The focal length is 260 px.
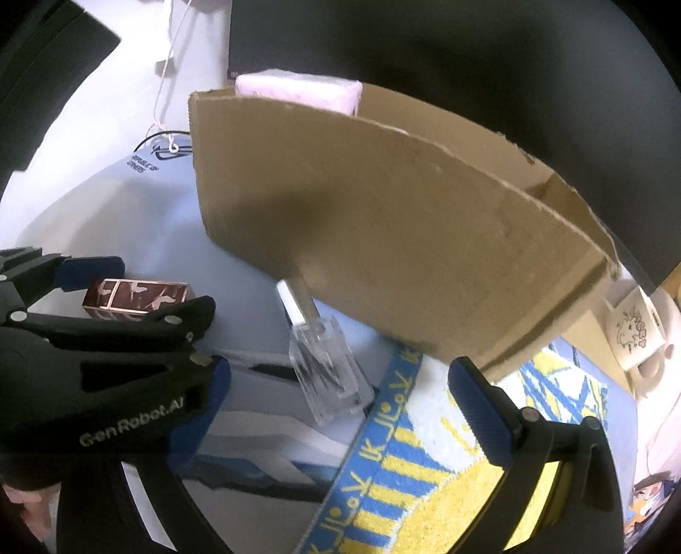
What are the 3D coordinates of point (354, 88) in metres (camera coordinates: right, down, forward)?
(0.008, -0.100, 0.108)

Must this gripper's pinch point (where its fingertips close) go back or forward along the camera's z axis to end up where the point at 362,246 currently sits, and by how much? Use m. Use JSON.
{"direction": "back", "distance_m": 0.021}

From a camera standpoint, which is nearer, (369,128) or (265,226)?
(369,128)

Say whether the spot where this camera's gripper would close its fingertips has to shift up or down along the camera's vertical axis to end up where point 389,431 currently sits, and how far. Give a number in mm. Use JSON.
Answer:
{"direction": "down", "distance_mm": 38}

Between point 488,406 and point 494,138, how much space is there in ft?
0.654

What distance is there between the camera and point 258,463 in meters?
0.096

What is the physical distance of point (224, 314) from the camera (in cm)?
14.2

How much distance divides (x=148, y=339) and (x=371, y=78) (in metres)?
0.263

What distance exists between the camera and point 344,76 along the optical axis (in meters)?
0.202

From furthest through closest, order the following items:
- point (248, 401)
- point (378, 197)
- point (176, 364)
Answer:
point (248, 401), point (378, 197), point (176, 364)

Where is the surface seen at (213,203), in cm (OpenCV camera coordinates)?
(-7.7, -4.8, 14.2)

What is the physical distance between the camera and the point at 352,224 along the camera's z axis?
0.103 metres

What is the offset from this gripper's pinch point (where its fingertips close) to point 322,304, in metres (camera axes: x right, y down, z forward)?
(-0.011, -0.024, 0.028)

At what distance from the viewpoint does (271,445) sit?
4.06 inches

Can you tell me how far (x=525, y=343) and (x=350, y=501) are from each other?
10.8 centimetres

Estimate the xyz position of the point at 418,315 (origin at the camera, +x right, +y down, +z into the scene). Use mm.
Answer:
(37, 15, 120)

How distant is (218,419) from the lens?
10.5 centimetres

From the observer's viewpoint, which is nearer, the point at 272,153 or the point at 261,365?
the point at 272,153

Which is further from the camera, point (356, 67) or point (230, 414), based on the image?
point (356, 67)

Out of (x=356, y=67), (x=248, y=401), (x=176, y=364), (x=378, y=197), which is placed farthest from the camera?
(x=356, y=67)

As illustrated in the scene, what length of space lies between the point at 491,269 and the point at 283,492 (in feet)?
0.420

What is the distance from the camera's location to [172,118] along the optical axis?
30.4 cm

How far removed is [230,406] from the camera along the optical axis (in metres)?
0.111

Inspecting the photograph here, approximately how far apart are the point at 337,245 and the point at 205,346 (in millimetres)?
89

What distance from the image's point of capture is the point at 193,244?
0.171 metres

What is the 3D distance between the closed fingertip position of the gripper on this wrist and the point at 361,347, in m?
0.021

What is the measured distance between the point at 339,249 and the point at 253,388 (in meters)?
0.080
